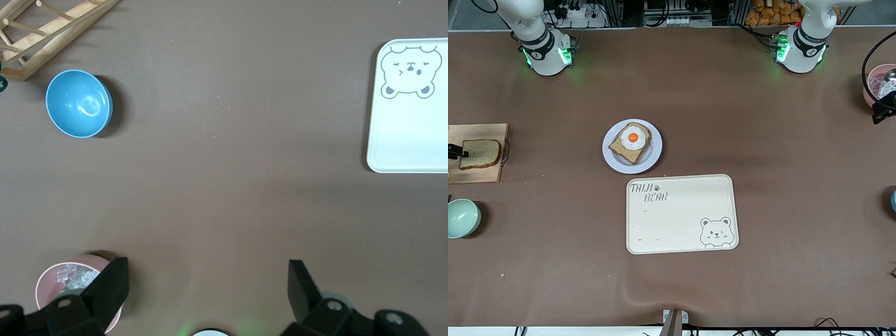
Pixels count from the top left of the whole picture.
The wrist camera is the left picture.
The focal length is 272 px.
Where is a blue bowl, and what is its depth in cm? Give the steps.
Pixel: (78, 103)
Endpoints: (45, 103), (112, 103)
Apparent span = 112 - 45 = 67 px
Real span ~ 13.7 cm
Depth = focal length * real span / apparent span = 272 * 13.7 / 67 = 55.6 cm
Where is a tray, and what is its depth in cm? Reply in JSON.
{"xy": [409, 150], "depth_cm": 57.4}
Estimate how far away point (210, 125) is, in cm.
59.1
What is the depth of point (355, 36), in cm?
53.5
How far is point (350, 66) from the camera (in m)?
0.548
